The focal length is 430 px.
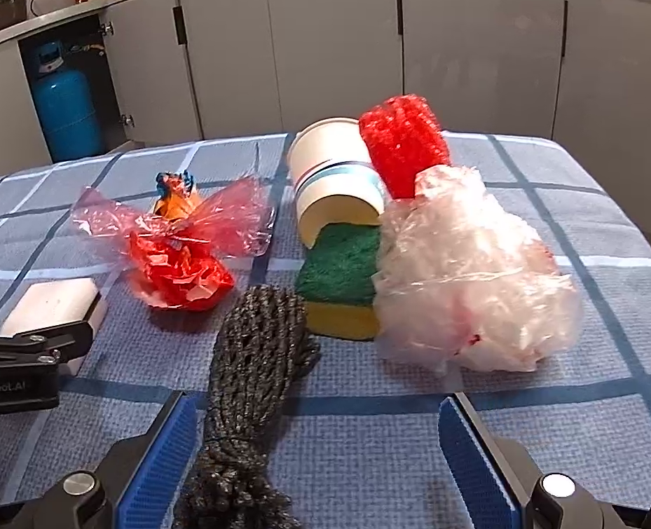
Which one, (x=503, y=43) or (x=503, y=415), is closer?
(x=503, y=415)

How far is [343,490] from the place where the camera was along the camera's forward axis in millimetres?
154

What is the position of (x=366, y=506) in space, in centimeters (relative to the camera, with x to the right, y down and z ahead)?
(1.6, 9.3, 14.8)

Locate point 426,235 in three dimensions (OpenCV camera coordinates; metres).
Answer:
(0.039, -0.012, 0.167)

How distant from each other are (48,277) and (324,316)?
0.227 metres

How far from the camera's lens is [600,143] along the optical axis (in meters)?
0.939

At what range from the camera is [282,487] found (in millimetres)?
157

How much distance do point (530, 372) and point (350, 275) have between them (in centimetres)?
10.4

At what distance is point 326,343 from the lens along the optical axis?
22.0cm

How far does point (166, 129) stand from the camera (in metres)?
1.689

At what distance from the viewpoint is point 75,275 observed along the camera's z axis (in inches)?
11.23

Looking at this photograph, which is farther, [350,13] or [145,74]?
[145,74]

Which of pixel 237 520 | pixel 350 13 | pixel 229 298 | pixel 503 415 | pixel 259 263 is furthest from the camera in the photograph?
pixel 350 13

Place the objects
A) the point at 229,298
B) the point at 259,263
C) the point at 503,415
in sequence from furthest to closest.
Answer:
the point at 259,263 → the point at 229,298 → the point at 503,415

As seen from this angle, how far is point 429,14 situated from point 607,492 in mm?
1141

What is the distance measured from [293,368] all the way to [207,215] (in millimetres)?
114

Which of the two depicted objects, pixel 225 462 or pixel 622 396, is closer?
pixel 225 462

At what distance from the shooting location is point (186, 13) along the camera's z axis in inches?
51.55

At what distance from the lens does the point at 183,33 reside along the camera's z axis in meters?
1.363

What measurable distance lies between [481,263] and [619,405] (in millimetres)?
108

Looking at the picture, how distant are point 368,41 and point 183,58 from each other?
0.733m

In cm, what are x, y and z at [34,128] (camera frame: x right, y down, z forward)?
(-111.3, -54.4, 133.9)

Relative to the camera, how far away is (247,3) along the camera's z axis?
1193 millimetres
